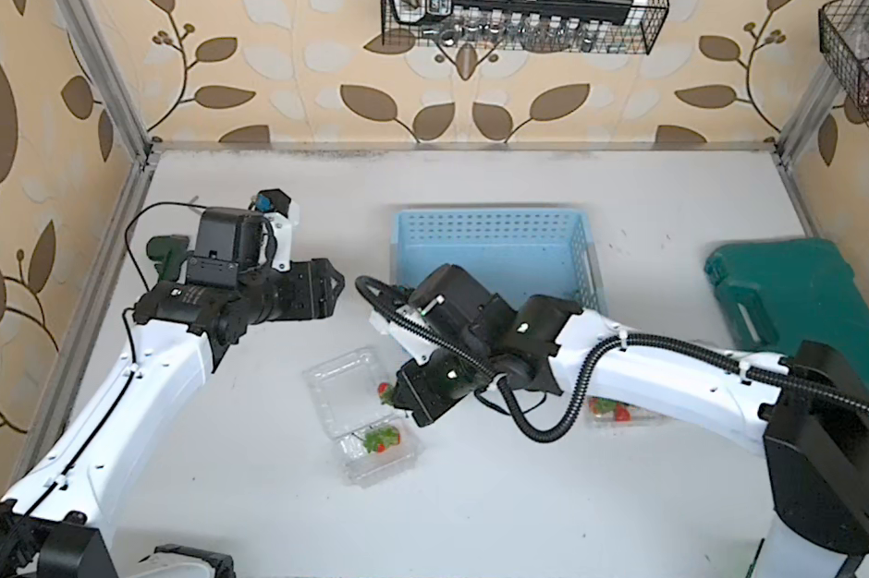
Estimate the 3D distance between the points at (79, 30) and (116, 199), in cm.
31.1
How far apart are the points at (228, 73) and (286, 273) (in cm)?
53.0
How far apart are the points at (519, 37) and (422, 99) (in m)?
0.316
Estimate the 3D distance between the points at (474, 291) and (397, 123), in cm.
63.9
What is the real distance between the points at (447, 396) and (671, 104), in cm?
73.6
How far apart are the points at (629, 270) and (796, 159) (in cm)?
46.6
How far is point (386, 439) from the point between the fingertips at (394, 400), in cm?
8.7
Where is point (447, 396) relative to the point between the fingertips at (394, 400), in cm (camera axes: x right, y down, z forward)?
6.1, -2.9, -9.2
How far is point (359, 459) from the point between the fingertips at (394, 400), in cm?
12.1
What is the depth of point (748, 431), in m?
0.477
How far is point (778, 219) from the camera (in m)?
1.163
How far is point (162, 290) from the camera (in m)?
0.598
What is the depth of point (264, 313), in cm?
70.5
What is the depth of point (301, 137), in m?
1.264
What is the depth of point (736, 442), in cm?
50.6
